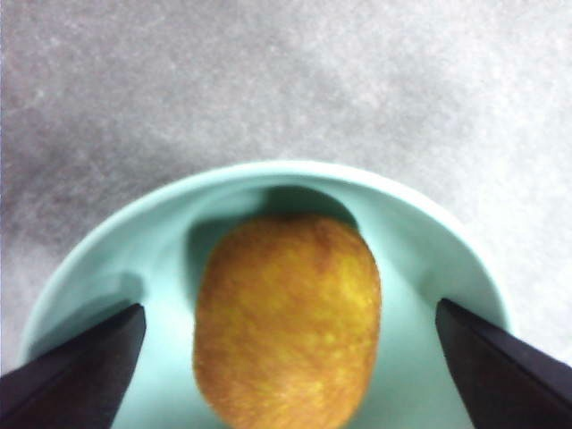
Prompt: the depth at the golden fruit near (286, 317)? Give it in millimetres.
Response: 111 millimeters

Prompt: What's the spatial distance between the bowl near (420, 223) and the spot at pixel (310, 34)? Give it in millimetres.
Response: 75 millimeters

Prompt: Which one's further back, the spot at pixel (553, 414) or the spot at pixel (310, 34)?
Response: the spot at pixel (310, 34)

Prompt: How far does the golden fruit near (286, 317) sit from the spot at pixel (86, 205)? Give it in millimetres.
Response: 84 millimeters

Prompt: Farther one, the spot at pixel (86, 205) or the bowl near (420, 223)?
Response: the spot at pixel (86, 205)

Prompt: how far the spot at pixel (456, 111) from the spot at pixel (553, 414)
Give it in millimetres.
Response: 110 millimeters

